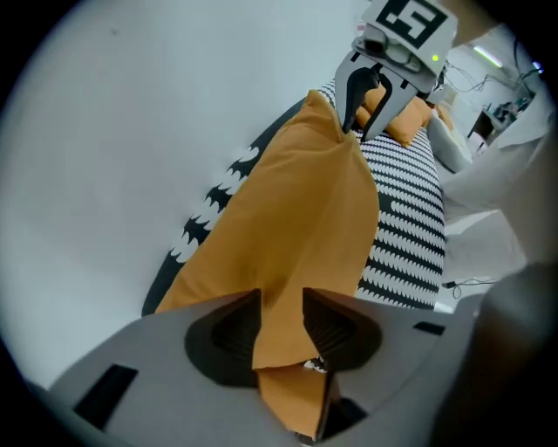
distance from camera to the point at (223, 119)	18.3 centimetres
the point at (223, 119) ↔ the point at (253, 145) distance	8.5 centimetres
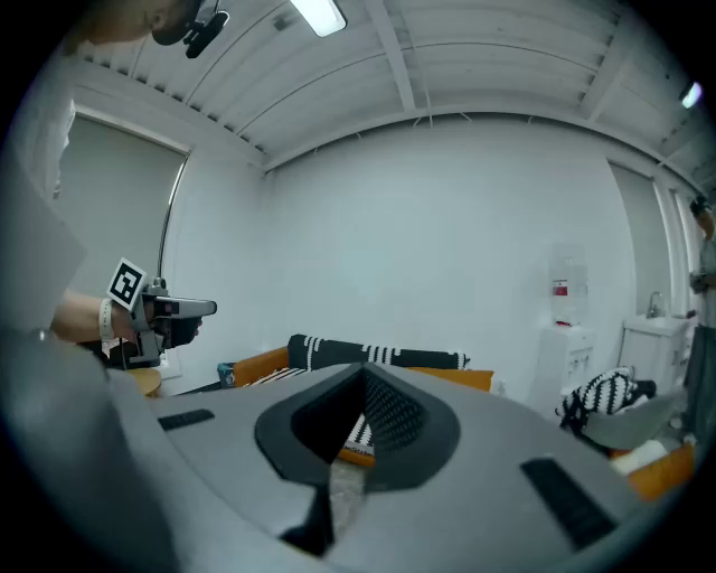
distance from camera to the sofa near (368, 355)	128.2 centimetres
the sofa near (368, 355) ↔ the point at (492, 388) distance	99.8 centimetres
